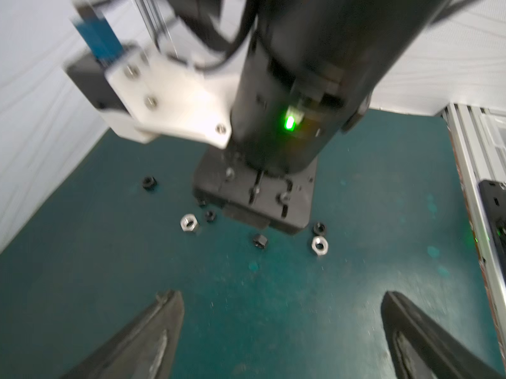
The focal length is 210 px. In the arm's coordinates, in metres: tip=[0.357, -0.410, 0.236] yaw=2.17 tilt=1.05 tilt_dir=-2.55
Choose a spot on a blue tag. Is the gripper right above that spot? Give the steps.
Blue tag: at (95, 39)
Where the gripper would land: (280, 321)
Error right in the picture: about -0.085 m
Error up in the picture: about 0.095 m
Picture right, in the arm's axes = (cos(yaw), sin(yaw)) = (cos(2.17), sin(2.17)) = (-0.564, 0.826)
Picture up, in the arm's axes = (-sin(yaw), cos(yaw)) = (-0.826, -0.564)
Move = error right * picture right + error up * picture up = -0.085 * (-0.564, 0.826) + 0.095 * (-0.826, -0.564) = (-0.031, -0.124) m
Goal = tip + move = (0.357, -0.410) + (-0.031, -0.124) = (0.326, -0.534) m
Length of the move = sqrt((-0.031)^2 + (-0.124)^2) = 0.128 m
Lined up (within 0.02 m)? 0.128 >= 0.02, so no
